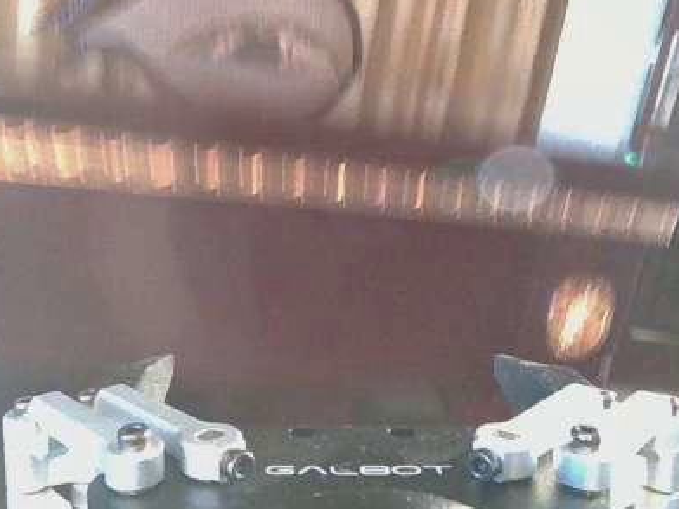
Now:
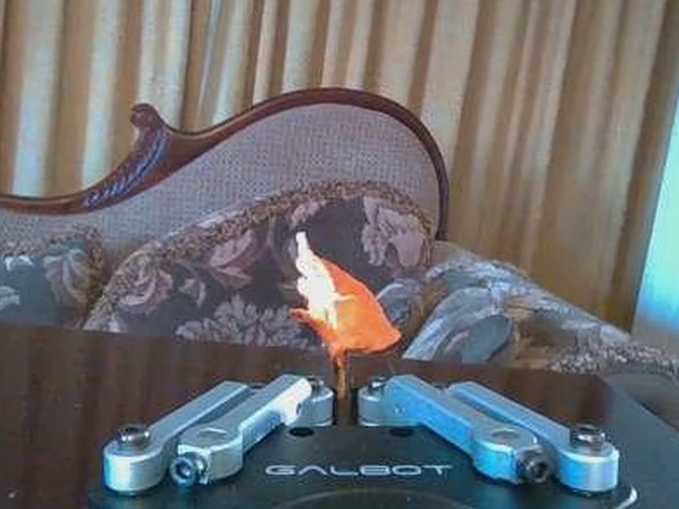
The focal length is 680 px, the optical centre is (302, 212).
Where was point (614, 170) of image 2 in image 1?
[522, 42]
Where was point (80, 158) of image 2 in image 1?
[14, 8]
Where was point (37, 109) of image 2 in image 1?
out of view
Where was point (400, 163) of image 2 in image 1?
[317, 9]
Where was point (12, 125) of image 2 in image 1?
out of view
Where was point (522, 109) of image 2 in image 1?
out of view
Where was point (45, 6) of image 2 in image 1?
out of view
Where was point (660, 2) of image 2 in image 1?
out of view
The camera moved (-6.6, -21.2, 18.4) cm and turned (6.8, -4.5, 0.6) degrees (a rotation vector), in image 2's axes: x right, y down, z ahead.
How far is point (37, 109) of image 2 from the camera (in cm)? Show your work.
Same point in image 1: out of view, so can't triangulate
Estimated depth ~ 211.8 cm
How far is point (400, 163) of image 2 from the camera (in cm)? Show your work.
Same point in image 1: (317, 9)
Lens distortion: small
Without the rotation = (317, 9) rotated by (-6.8, 4.5, -0.6) degrees = (368, 93)
Shift in y = 93 - 163 = -70 px
Pixels from centre = 93 - 212 = -119 px
Depth = (focal length * move down - pixels from centre * move ahead) / shift = (680 * (-21.2) - (-119) * 18.4) / (-70) = (-14416 - (-2189.6)) / (-70) = -12226.4 / (-70) = 174.7 cm
